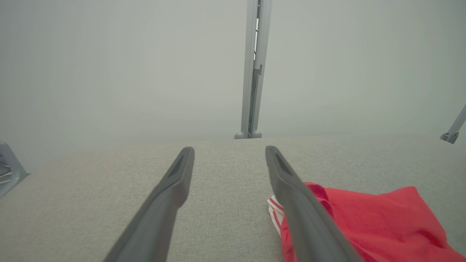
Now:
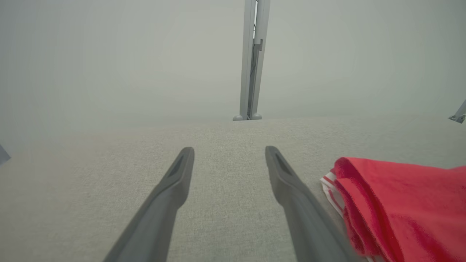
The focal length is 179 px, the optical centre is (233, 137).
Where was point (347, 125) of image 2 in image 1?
[338, 144]
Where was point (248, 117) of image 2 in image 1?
[249, 133]
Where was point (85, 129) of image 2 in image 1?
[96, 143]
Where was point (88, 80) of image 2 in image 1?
[102, 99]
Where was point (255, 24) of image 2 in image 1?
[255, 51]
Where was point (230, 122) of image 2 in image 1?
[231, 141]
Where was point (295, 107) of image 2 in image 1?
[293, 125]
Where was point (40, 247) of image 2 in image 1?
[72, 249]
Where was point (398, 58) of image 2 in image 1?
[388, 79]
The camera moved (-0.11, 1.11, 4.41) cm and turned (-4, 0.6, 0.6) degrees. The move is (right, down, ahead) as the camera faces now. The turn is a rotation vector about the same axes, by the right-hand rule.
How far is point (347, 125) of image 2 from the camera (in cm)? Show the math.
Match in image 1: (338, 144)
Lens distortion: small
Without the rotation = (338, 144) rotated by (4, -0.6, -0.6) degrees = (335, 130)
Disparity in x = 335 − 347 = -12 px
Pixels from centre = 335 − 233 = 102 px
Depth = (focal length × move right − pixels from centre × move ahead) / disparity = (179 × (-0.11) − 102 × 4.41) / (-12) = (-19.69 − 449.82) / (-12) = -469.51 / (-12) = 39.1 cm
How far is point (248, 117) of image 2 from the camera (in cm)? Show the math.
Match in image 1: (249, 133)
Lens distortion: small
Without the rotation = (249, 133) rotated by (4, -0.6, -0.6) degrees = (247, 120)
Disparity in y = 120 − 117 = 3 px, too small to triangulate
Depth by eye ≈ 72.3 cm
